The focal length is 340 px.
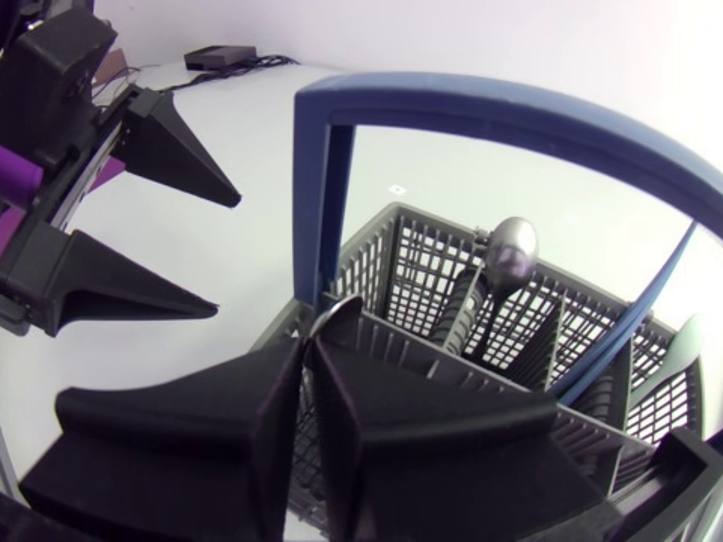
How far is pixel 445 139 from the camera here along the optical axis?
19.75 inches

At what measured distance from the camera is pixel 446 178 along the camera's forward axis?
1.389ft

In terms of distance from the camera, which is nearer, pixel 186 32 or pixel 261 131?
pixel 261 131

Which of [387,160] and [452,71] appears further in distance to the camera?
[452,71]

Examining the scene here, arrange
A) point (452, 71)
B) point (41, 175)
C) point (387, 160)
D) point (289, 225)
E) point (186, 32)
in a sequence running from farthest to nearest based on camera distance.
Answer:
point (186, 32) → point (452, 71) → point (387, 160) → point (289, 225) → point (41, 175)

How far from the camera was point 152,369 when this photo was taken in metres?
0.23

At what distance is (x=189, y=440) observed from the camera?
0.111ft

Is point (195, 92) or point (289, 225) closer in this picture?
point (289, 225)

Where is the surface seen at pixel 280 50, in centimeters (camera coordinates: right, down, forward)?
(-21.1, -63.1, 81.2)

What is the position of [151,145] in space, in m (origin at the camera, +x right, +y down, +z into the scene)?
(-0.116, -0.071, 0.156)

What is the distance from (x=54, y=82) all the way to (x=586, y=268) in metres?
0.45

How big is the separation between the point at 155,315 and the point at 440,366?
0.12m

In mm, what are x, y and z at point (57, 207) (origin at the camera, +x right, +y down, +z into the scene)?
(-130, -27, 103)

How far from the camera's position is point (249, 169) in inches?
16.70

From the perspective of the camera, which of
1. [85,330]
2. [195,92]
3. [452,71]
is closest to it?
[85,330]

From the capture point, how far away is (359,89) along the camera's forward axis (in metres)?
0.07

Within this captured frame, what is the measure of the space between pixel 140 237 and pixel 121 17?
1865 millimetres

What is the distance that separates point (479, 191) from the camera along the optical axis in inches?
16.02

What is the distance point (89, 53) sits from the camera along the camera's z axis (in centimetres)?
7.4

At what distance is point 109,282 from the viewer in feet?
0.34

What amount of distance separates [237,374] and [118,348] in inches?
10.22

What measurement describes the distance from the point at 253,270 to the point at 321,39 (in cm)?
71.7

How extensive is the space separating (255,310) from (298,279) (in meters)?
0.17
